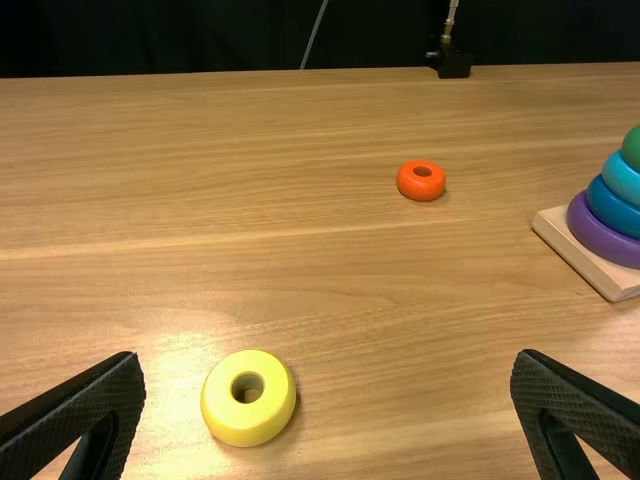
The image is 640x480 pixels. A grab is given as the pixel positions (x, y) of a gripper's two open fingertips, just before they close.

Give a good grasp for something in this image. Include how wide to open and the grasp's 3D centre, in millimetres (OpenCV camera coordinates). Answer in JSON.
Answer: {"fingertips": [[181, 427], [313, 383]], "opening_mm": 70, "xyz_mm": [-38, 88, 205]}

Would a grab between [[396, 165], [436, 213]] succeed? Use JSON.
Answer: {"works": true}

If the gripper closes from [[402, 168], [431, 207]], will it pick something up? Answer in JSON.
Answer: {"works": true}

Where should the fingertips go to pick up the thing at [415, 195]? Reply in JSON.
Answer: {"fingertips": [[384, 179], [455, 193]]}

